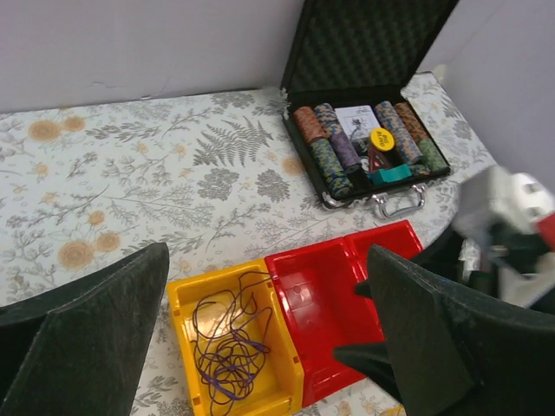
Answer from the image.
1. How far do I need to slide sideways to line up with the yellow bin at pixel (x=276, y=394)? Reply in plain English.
About 0.8 centimeters right, I think.
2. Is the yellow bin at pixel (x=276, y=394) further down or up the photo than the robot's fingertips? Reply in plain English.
In the photo, the yellow bin at pixel (x=276, y=394) appears further down.
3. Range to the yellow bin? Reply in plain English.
Looks like 40.3 centimeters.
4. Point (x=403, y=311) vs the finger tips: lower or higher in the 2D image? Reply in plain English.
Point (x=403, y=311) is lower in the 2D image.
